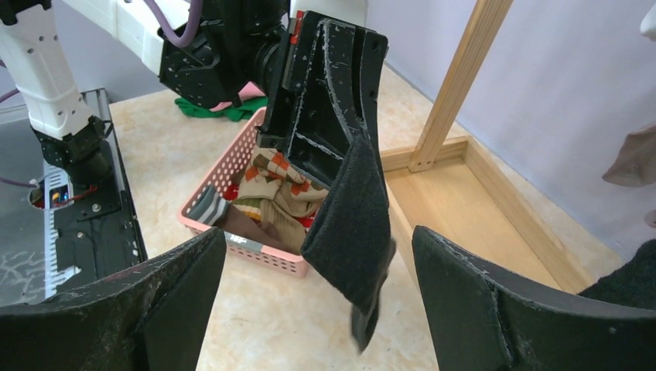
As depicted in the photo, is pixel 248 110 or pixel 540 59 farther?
pixel 248 110

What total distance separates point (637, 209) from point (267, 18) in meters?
0.646

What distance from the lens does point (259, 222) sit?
54.1 cm

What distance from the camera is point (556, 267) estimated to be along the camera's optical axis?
0.529m

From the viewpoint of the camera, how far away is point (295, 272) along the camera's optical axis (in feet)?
1.661

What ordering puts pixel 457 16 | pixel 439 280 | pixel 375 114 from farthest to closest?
pixel 457 16, pixel 375 114, pixel 439 280

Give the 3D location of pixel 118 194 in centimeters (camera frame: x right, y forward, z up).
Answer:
(-38.3, 60.6, -1.2)

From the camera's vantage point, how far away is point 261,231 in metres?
0.511

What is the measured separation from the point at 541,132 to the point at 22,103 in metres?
1.114

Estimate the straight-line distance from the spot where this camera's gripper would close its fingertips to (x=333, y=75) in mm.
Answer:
105

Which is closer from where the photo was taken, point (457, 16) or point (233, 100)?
point (233, 100)

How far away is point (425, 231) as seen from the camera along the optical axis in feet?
0.448

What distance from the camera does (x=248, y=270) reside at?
52.8 cm

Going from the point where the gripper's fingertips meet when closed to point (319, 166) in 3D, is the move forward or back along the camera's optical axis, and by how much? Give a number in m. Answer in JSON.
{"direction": "forward", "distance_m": 0.088}

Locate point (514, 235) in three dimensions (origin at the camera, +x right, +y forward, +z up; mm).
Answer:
(328, 587, -84)

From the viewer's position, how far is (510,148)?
0.720m

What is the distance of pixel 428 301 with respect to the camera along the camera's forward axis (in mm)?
127

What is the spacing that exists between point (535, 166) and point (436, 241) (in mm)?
681

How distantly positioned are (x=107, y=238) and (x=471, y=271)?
24.14 inches

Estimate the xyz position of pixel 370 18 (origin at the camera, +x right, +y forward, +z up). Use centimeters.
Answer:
(12.5, 99.0, 50.3)

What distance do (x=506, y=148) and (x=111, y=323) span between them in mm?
798

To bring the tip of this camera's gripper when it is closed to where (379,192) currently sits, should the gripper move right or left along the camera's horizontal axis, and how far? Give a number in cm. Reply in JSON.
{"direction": "right", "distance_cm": 3.4}

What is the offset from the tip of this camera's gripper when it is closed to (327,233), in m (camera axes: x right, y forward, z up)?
(0.004, 0.026, -0.003)

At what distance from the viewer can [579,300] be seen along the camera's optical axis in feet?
0.240

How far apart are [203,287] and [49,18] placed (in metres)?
0.466

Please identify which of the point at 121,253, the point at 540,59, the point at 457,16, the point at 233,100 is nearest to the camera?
the point at 233,100
